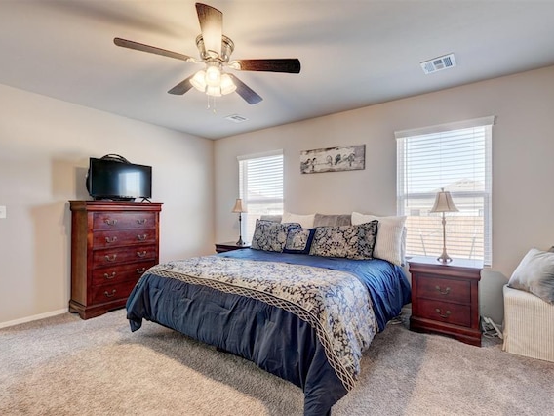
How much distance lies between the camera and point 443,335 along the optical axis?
8.58 ft

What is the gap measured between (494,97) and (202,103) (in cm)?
315

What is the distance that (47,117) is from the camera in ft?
10.9

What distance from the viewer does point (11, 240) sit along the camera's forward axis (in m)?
3.08

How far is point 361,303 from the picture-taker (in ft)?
6.71

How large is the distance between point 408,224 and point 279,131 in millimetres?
2321

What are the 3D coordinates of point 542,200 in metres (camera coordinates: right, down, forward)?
(2.48, -0.07, 2.63)

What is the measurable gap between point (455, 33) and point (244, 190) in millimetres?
3553

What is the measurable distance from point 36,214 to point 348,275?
341 cm

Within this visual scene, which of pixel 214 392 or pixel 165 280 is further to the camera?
pixel 165 280

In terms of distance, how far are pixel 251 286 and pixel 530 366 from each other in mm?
2138

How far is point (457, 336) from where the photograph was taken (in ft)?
8.30

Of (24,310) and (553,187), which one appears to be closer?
(553,187)

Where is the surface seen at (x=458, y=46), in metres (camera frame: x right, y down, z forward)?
(1.47, -1.30, 2.28)

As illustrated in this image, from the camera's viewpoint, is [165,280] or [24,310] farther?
[24,310]

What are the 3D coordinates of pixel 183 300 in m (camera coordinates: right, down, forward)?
(-0.75, 0.74, 2.33)

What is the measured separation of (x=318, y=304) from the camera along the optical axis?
1.71m

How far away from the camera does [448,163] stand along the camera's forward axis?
3.12 m

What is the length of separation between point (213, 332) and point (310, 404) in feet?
2.95

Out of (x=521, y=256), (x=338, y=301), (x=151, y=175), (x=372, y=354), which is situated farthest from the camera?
(x=151, y=175)

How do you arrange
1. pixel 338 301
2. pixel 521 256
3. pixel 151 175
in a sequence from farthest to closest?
1. pixel 151 175
2. pixel 521 256
3. pixel 338 301

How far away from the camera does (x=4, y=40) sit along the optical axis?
2256 mm

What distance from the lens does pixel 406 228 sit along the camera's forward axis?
333cm
